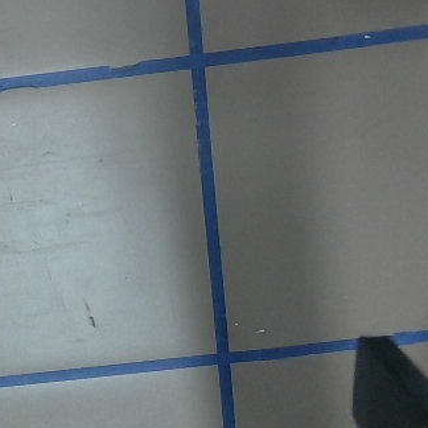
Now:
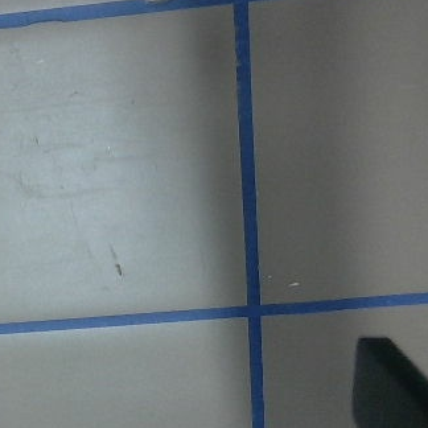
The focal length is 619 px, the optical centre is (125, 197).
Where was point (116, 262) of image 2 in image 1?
[90, 314]
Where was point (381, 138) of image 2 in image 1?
[334, 189]
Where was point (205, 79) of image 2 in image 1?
[168, 138]
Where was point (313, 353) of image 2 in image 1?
[283, 398]
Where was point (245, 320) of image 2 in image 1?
[215, 368]
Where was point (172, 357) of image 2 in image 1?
[146, 406]
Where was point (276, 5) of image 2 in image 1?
[231, 70]
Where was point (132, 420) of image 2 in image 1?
out of view
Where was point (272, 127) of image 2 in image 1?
[233, 181]
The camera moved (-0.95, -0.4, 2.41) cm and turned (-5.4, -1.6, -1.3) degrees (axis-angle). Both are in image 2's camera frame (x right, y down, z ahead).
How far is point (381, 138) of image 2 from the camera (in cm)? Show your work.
Match in image 1: (334, 189)
Lens distortion: small
Without the rotation = (334, 189) rotated by (5.4, 1.6, 1.3) degrees = (355, 135)
Disparity in x = 355 - 381 = -26 px
Pixels from centre = 355 - 125 = 230 px
Depth = (focal length * move right - pixels from centre * move ahead) / disparity = (619 * (-0.95) - 230 * 2.41) / (-26) = (-588.05 - 554.3) / (-26) = -1142.35 / (-26) = 43.9 cm
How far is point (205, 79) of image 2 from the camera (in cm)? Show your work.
Match in image 1: (168, 138)
Lens distortion: small
Without the rotation = (168, 138) rotated by (5.4, 1.6, 1.3) degrees = (188, 79)
Disparity in x = 188 - 205 = -17 px
Pixels from centre = 188 - 125 = 63 px
Depth = (focal length * move right - pixels from centre * move ahead) / disparity = (619 * (-0.95) - 63 * 2.41) / (-17) = (-588.05 - 151.83) / (-17) = -739.88 / (-17) = 43.5 cm
